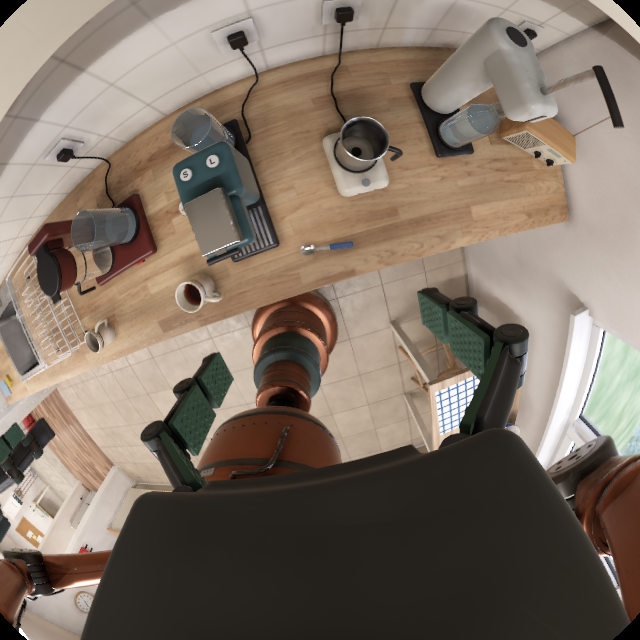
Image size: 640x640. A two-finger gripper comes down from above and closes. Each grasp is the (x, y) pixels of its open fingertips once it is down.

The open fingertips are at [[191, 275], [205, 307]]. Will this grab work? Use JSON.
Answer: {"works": true}

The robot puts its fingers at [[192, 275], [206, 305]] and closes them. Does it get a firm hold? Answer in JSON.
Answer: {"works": true}

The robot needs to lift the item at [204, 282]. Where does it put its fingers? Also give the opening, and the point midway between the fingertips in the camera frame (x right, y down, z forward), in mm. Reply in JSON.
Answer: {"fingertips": [[191, 275], [205, 308]], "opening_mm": 90, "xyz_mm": [-305, -70, 603]}

